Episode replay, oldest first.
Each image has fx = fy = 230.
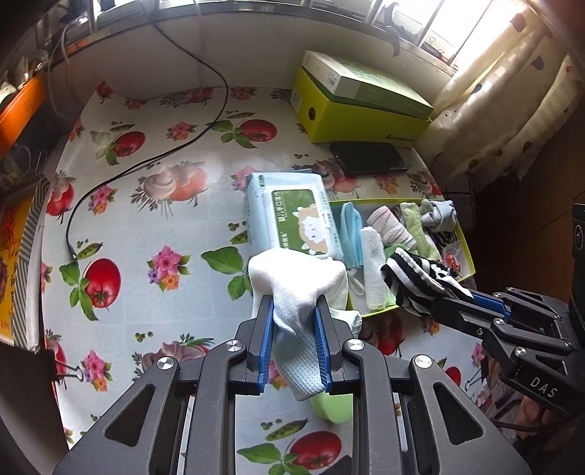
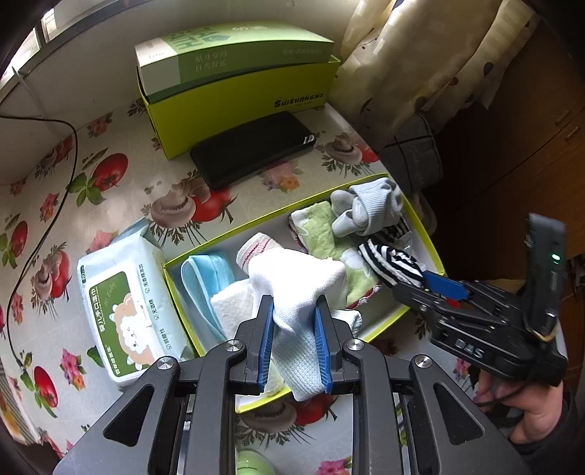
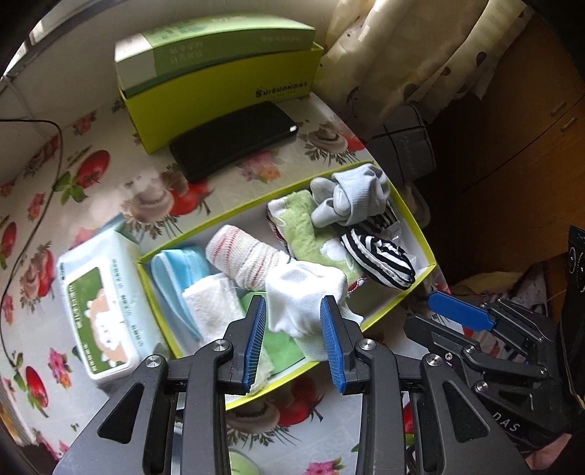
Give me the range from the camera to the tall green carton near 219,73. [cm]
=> 19.4 cm.
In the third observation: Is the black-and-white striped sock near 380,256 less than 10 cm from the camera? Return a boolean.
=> False
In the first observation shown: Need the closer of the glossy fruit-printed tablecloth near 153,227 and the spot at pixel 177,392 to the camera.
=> The spot at pixel 177,392.
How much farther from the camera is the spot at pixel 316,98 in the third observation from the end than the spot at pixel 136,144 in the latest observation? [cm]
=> 8.2 cm.
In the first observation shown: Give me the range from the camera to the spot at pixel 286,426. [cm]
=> 20.4 cm.
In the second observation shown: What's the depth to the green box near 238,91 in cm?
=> 22.0 cm.
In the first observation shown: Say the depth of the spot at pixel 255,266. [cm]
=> 12.4 cm.
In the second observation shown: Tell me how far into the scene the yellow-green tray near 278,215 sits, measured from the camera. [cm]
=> 22.3 cm.
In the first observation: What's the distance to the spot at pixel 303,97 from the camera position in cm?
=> 35.8 cm.
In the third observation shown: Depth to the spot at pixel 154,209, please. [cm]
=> 21.8 cm.
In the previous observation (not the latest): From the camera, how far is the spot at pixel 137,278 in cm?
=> 14.8 cm.
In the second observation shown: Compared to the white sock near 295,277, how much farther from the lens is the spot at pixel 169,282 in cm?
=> 6.3 cm.
